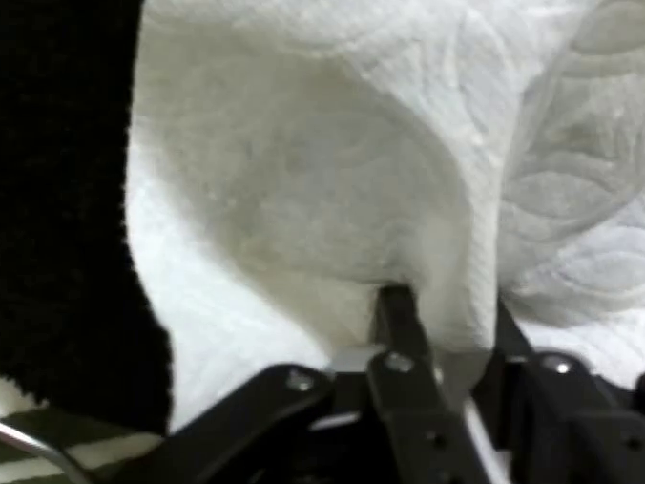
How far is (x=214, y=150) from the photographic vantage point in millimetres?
147

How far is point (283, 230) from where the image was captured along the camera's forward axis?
0.15 meters

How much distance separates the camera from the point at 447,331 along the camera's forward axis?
143 millimetres

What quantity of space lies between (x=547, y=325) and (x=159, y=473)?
0.325 ft

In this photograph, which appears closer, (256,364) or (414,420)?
(414,420)

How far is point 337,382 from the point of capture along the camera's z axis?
130 mm

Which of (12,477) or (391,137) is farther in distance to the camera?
(12,477)

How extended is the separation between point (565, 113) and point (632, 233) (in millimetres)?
32

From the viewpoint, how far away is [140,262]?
155mm

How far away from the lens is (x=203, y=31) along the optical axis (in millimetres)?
133

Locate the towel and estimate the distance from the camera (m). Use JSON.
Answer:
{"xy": [306, 157], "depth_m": 0.142}

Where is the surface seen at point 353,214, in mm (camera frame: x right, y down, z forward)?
(6, -6, 146)

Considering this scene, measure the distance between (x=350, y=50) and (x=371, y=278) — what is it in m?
0.05

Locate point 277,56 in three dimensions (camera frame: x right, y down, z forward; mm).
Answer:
(-8, -34, 131)

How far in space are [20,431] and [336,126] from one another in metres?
0.12

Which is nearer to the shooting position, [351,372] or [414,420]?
[414,420]

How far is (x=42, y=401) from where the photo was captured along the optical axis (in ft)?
0.61

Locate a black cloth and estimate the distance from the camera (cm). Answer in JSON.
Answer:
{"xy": [53, 185], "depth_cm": 16.9}

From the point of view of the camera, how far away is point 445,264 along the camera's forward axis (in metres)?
0.14
